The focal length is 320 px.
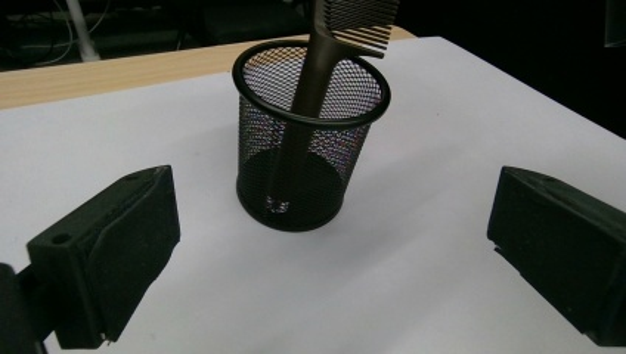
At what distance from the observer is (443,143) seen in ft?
1.09

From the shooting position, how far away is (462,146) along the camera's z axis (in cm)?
33.4

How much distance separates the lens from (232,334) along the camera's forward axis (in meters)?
0.17

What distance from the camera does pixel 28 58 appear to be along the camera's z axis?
1.33m

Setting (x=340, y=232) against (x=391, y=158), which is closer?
(x=340, y=232)

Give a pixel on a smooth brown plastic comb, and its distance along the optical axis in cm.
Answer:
(313, 80), 16.1 cm

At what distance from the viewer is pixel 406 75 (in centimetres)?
42.1

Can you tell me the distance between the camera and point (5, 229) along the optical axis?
0.19 meters

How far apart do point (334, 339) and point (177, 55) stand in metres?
0.37

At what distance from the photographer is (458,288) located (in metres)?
0.22

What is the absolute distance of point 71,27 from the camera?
1483 mm

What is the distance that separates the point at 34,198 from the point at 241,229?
0.443ft

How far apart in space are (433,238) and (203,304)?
0.553 feet

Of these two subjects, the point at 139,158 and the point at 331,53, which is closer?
the point at 331,53

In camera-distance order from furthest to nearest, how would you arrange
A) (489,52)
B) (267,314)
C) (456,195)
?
(489,52)
(456,195)
(267,314)

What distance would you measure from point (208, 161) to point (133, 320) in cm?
12.6

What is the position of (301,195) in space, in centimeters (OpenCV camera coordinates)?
(-0.7, 1.1, 20.2)

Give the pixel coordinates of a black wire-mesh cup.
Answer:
(310,139)

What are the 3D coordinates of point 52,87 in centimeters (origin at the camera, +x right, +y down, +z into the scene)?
(-25.9, -8.9, 31.6)
